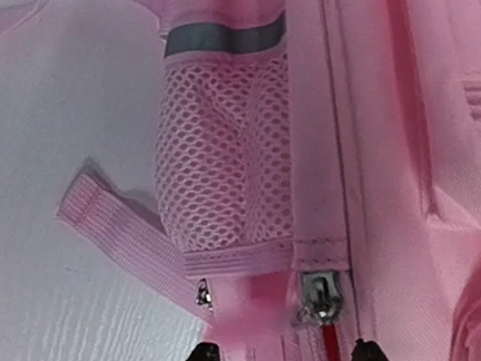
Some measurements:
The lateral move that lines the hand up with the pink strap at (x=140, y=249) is 3 inches left.
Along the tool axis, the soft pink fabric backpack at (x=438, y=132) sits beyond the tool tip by 1 inch.
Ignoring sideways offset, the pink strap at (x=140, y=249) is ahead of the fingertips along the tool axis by 4 inches.
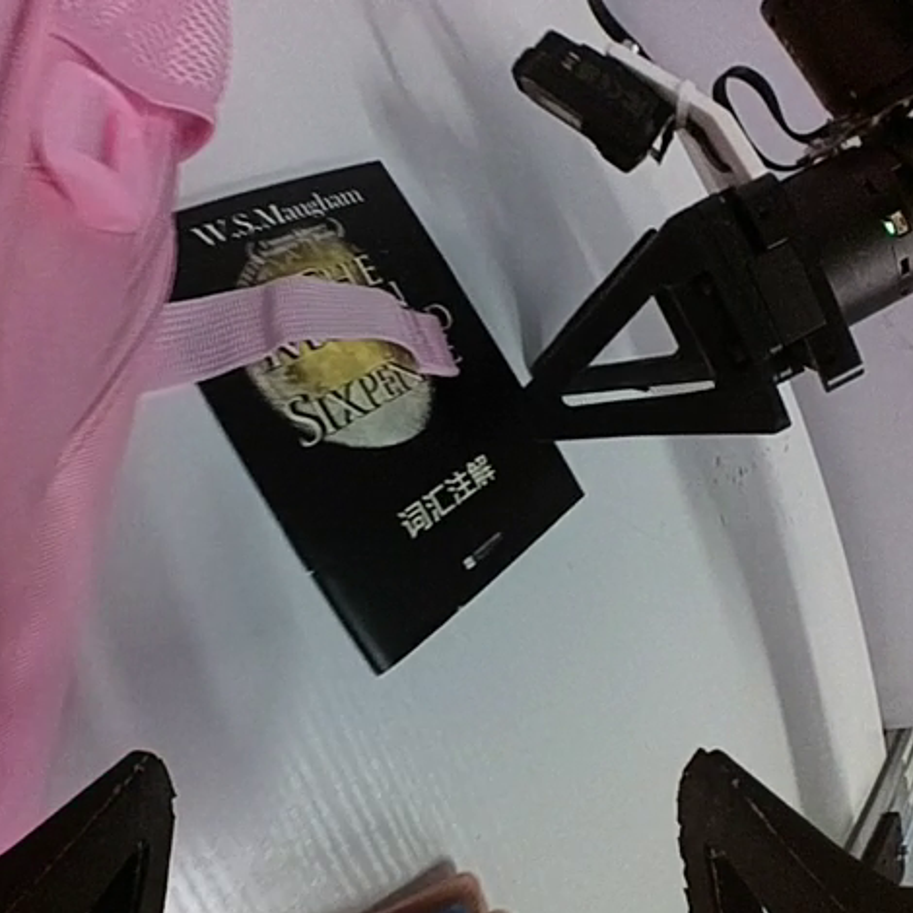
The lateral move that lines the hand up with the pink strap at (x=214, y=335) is 3 inches left.
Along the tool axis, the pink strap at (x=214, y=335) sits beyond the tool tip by 5 inches.
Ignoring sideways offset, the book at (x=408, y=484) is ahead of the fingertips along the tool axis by 5 inches.
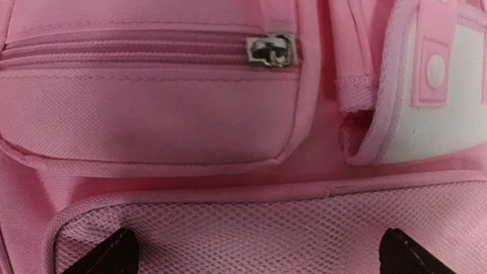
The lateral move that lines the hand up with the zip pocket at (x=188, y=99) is 1 inch left.
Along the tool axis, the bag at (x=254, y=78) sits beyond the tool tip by 2 inches.
